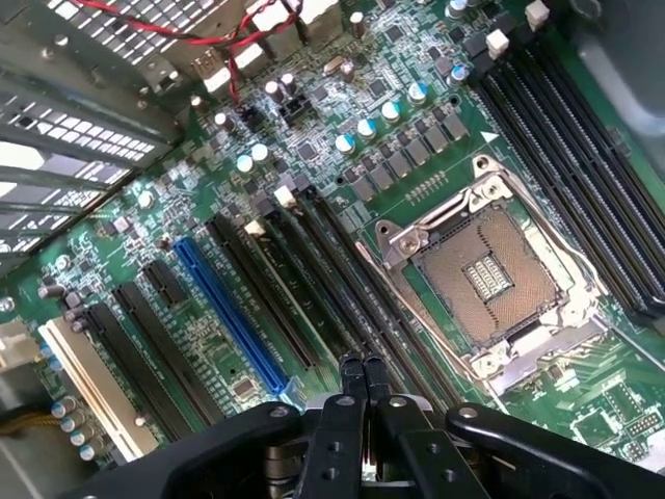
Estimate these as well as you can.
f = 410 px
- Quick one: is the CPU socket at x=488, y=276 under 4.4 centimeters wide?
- No.
